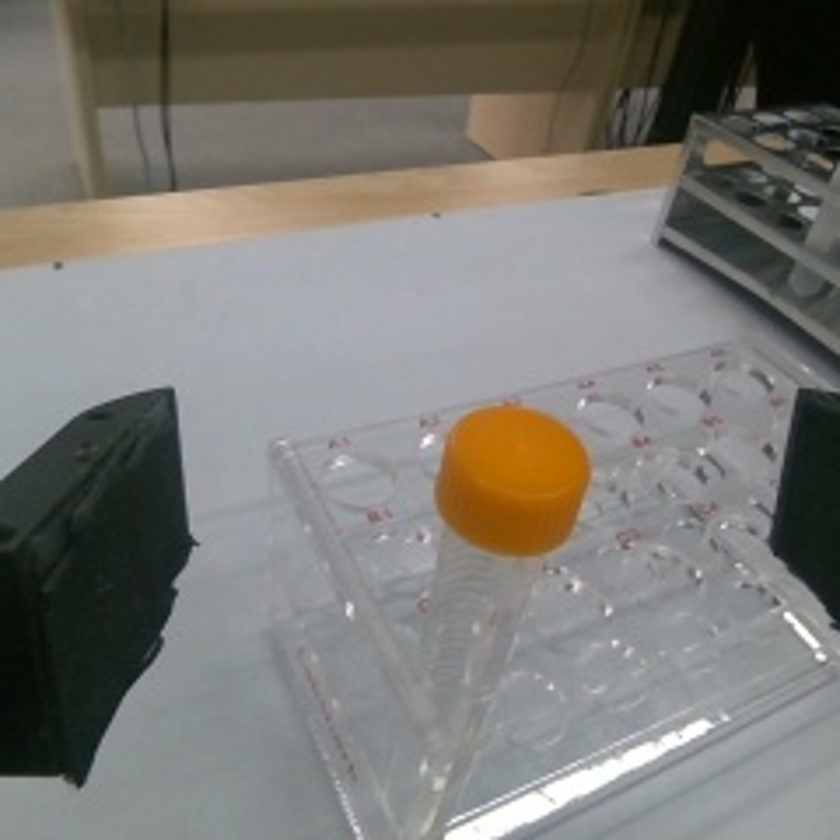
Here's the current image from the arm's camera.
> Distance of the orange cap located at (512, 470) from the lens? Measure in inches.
4.1 in
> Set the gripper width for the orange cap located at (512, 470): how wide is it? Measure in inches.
0.8 in
